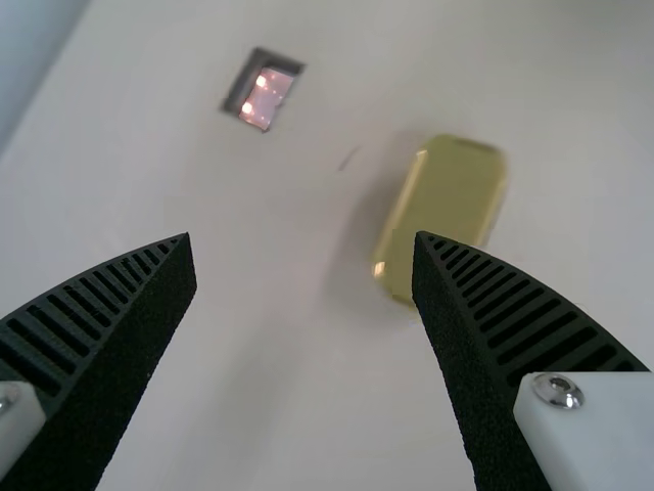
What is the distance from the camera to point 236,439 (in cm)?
27.6

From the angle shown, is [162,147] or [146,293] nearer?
[146,293]

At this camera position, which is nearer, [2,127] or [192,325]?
[192,325]

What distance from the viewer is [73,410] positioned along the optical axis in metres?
0.07

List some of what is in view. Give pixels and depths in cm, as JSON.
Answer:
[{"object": "can", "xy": [446, 198], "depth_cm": 23.0}]

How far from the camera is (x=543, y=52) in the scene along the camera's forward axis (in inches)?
10.44

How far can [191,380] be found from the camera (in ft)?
0.96

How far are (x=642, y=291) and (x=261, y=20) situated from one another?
33.5cm

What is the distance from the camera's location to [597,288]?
0.23 m

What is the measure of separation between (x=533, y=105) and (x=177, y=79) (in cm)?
28.4

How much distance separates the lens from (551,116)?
0.26 m

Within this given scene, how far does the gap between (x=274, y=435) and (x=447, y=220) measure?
18.2 cm

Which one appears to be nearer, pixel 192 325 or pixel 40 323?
pixel 40 323

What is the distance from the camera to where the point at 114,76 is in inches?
14.35

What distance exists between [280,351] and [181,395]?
8.5cm

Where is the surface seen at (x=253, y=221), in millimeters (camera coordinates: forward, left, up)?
(300, 55, 13)

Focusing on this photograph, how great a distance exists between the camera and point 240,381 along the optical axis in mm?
282

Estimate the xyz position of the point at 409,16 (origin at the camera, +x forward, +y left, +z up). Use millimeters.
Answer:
(295, -61, 166)
